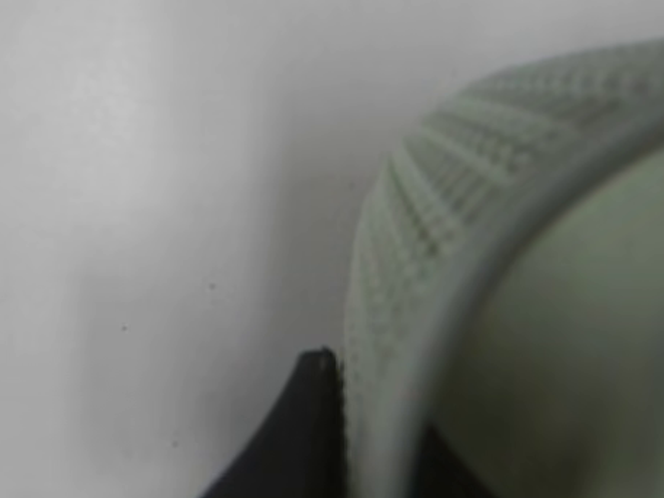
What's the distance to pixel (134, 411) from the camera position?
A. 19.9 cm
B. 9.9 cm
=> A.
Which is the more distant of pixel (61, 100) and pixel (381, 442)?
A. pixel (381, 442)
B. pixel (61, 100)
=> B.
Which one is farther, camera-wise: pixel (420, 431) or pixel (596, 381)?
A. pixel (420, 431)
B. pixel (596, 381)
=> B.
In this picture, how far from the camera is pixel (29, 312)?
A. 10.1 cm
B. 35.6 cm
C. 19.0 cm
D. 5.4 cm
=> C.
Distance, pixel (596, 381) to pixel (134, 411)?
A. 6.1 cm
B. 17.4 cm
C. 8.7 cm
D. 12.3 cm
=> D.
